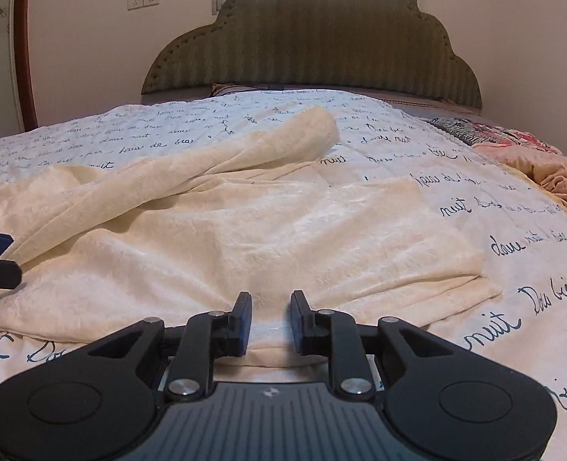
[request] What's the depth of the spot at pixel column 379, row 281 in this frame? I need it in cm.
[reply] 15.7 cm
[request] What's the depth of the spot at pixel column 337, row 86 in this frame? I need it in cm.
[reply] 147.3 cm
[request] What's the depth of the spot at pixel column 349, row 88 in this frame? I need it in cm.
[reply] 148.8 cm
[request] What's the depth of the spot at pixel column 146, row 26 in this frame? I need it in cm.
[reply] 113.6 cm
